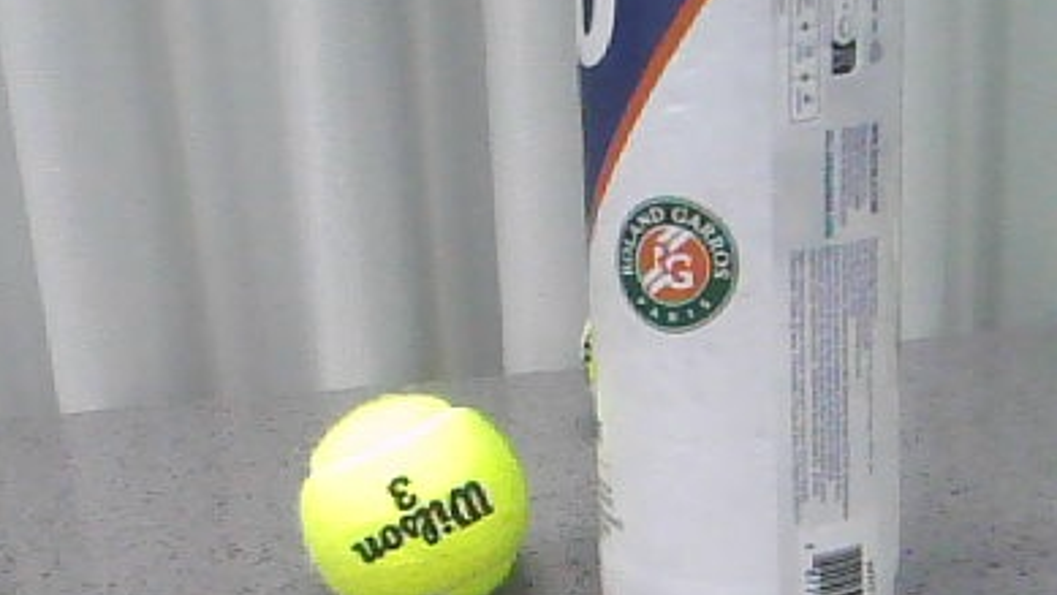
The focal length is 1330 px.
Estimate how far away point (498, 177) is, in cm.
65.0
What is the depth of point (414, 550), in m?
0.37
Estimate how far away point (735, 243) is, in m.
0.29
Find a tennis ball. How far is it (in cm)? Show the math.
Position in the image: (417, 484)
Opposite edges: (300, 508), (528, 508)
Apparent size = 528 - 300 = 228 px
Actual size: about 6.6 cm
Distance from the camera = focal length * actual size / apparent size = 1330 * 6.6 / 228 = 38.5 cm
